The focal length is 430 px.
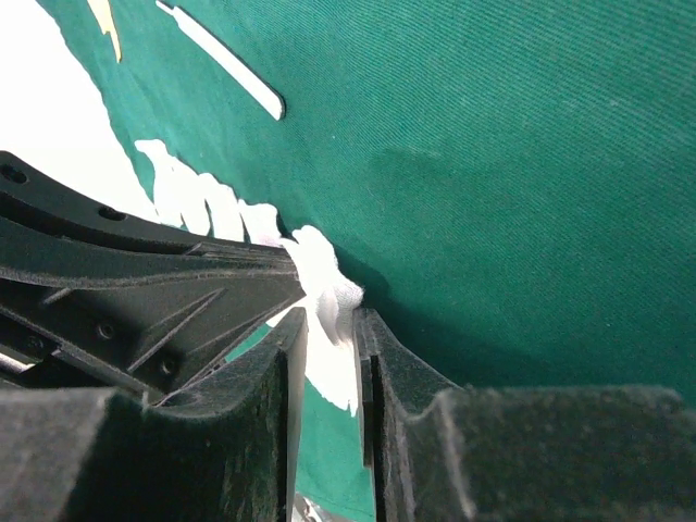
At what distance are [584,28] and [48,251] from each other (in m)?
0.15

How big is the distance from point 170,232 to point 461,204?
116 millimetres

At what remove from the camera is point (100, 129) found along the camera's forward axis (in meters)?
0.55

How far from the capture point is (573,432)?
0.03 meters

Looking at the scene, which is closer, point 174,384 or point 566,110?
point 566,110

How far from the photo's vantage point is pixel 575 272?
8.2 cm

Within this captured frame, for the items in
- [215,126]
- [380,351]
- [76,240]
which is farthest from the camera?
[215,126]

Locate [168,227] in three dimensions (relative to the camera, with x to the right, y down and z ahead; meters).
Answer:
(-0.071, -0.014, 0.167)

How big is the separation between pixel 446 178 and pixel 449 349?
5.0 cm

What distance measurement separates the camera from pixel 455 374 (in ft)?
0.41

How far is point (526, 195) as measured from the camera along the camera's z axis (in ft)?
0.28

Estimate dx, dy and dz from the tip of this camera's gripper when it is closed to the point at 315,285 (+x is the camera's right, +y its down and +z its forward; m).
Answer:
(-0.006, -0.010, 0.010)

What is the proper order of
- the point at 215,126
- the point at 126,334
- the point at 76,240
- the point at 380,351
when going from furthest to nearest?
the point at 215,126 > the point at 126,334 > the point at 76,240 > the point at 380,351

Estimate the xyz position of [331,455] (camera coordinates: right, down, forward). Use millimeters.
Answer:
(-11, 110, 244)

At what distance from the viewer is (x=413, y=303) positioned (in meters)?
0.13

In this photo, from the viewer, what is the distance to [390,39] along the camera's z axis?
0.10 metres

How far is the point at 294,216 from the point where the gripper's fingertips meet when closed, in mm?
49

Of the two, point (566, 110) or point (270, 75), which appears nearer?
point (566, 110)

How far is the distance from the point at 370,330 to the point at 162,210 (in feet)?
0.98

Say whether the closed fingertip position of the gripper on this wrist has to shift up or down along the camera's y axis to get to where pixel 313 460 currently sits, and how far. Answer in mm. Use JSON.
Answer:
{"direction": "down", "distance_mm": 109}

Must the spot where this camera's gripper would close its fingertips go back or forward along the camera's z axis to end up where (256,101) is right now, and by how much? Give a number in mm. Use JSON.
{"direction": "forward", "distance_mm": 20}

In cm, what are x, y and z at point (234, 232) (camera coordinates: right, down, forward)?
(-6.6, -1.7, 24.4)

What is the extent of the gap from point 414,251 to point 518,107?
0.05 meters

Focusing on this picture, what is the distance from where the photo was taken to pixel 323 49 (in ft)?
0.40

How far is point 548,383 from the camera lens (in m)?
0.10

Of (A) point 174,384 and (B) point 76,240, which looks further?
(A) point 174,384

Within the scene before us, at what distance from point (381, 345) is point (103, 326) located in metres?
0.11
